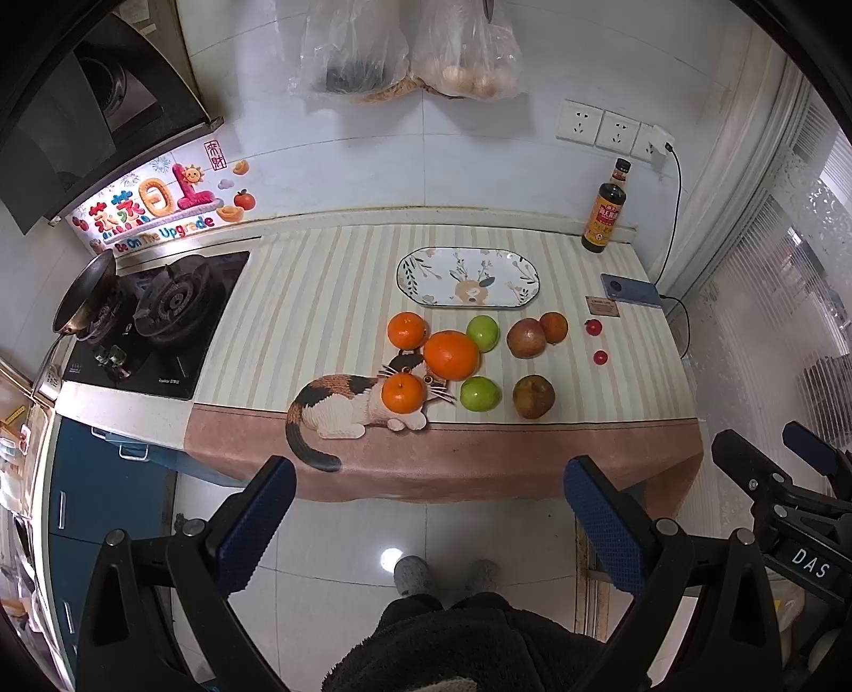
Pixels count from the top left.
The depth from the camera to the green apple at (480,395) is 47 cm.
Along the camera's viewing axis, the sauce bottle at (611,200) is 56 cm out.
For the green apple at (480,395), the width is 6 cm.
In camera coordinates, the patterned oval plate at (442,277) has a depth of 63 cm.
